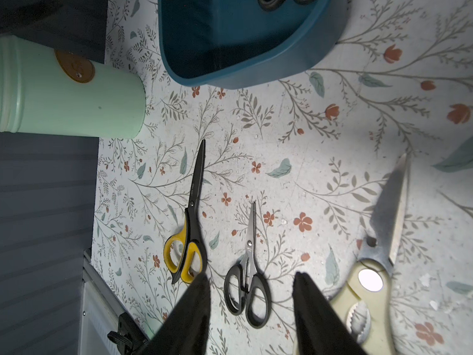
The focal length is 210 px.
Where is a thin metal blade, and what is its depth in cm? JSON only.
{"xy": [387, 217], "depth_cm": 14.9}
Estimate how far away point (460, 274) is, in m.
0.133
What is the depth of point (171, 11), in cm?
20.0
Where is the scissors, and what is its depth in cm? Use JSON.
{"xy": [251, 280], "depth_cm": 22.2}
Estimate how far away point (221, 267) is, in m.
0.250
